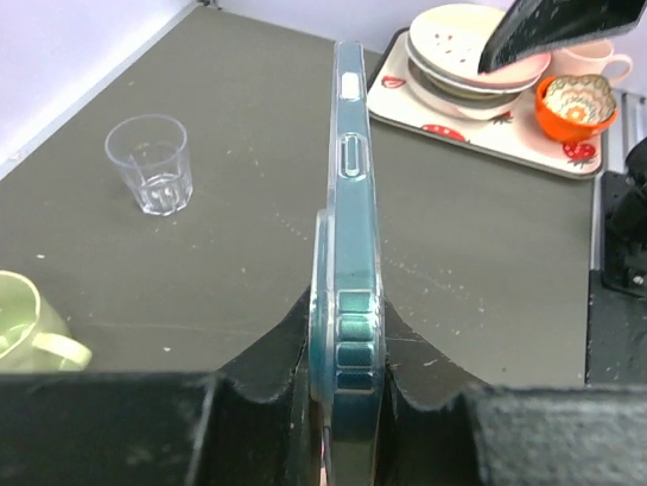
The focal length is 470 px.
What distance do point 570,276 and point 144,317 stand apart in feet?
1.561

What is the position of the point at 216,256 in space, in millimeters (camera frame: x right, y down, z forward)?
(-119, 15, 525)

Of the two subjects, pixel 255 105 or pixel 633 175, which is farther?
pixel 255 105

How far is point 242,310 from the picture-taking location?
19.19 inches

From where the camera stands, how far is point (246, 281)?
0.508m

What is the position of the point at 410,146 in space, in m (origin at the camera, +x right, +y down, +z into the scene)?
(0.122, -0.135, 0.644)

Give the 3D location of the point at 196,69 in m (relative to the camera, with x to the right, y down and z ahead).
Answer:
(-0.198, -0.271, 0.726)

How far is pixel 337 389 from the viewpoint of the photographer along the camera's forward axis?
78mm

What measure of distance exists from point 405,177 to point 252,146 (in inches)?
8.27

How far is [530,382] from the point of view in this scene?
17.93 inches

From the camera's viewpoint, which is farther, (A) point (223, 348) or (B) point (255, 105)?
(B) point (255, 105)

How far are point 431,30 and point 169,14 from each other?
0.455 metres

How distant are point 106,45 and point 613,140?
0.779m

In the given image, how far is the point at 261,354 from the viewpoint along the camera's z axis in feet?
0.295

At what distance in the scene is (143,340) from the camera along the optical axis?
1.521ft

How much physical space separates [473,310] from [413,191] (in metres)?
0.176

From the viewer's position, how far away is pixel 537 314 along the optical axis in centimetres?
50.0

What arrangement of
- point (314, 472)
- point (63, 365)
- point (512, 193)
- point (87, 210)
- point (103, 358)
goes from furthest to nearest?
point (512, 193) → point (87, 210) → point (103, 358) → point (63, 365) → point (314, 472)

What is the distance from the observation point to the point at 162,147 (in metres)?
0.550

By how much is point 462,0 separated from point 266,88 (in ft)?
1.146

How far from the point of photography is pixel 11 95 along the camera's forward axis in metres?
0.585

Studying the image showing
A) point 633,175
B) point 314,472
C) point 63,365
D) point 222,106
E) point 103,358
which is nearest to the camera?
point 314,472

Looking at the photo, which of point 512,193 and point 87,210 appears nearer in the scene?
point 87,210
